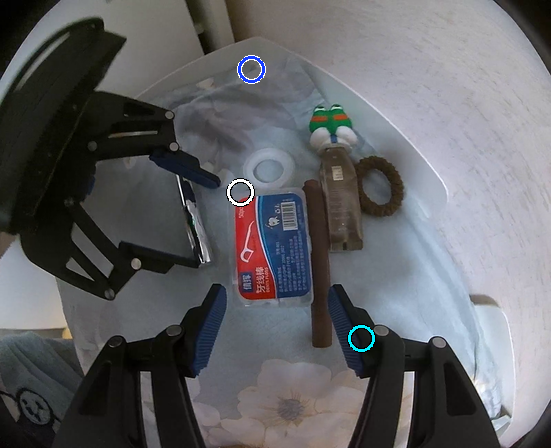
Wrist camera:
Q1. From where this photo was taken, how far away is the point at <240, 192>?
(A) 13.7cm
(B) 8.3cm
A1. (A)

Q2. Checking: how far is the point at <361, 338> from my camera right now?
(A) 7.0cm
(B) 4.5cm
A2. (A)

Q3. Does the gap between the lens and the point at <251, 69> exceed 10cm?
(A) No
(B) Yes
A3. (B)

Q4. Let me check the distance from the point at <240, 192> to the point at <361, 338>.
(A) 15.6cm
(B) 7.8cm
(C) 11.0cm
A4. (C)

